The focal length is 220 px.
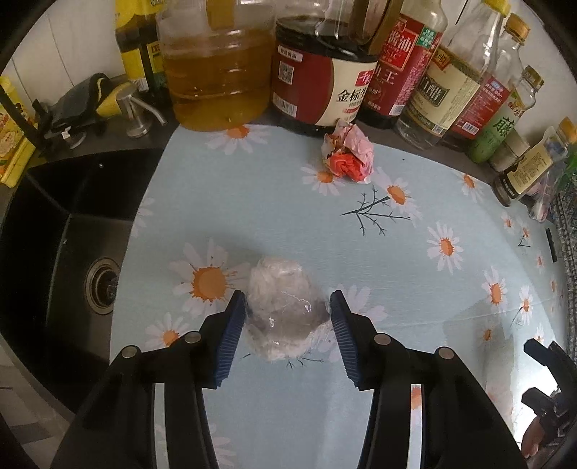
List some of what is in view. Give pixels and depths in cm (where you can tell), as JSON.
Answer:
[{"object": "black sink", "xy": [65, 253]}, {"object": "oil jug", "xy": [216, 72], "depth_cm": 15.1}, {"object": "table", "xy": [252, 188], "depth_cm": 18.6}, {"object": "soy sauce jug", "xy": [321, 83], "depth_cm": 15.4}]

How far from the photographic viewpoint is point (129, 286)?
143 mm

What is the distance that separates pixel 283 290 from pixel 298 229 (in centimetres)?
7.6

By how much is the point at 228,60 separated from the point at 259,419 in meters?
0.289

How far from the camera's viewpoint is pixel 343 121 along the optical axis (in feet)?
0.608

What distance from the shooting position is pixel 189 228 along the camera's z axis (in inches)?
6.58

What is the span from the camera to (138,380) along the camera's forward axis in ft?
0.168

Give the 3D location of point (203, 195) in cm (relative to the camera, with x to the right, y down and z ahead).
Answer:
(-7.3, -3.9, 17.9)

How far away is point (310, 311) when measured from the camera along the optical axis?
108mm

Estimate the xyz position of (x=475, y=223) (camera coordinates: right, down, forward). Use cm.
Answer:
(22.9, -2.2, 20.4)

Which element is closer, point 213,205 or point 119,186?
point 213,205

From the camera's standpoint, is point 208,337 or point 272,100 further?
point 272,100

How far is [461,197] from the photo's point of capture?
0.214m

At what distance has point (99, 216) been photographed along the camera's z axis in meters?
0.339

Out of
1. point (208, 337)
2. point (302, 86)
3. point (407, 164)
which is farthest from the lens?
point (407, 164)

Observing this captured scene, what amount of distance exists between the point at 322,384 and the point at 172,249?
0.502 ft

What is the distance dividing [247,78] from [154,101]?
0.123 m

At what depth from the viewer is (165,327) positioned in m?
0.138
